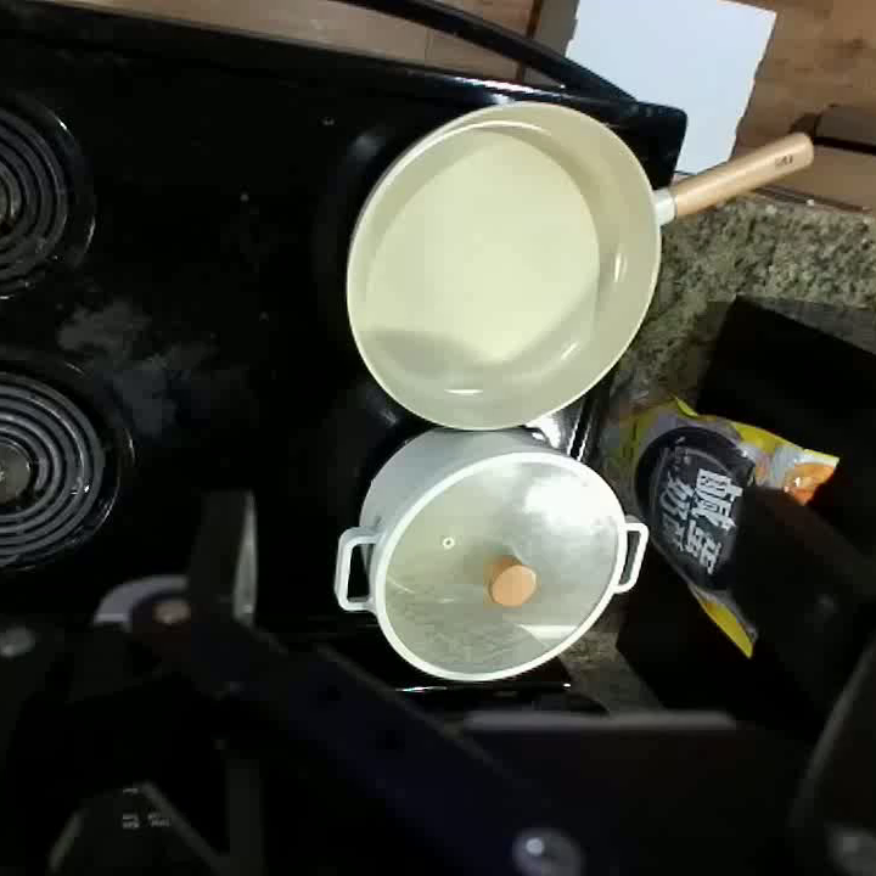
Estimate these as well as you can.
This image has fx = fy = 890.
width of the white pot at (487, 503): 0.254 m
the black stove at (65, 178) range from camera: 0.715 m
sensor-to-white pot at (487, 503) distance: 0.811 m
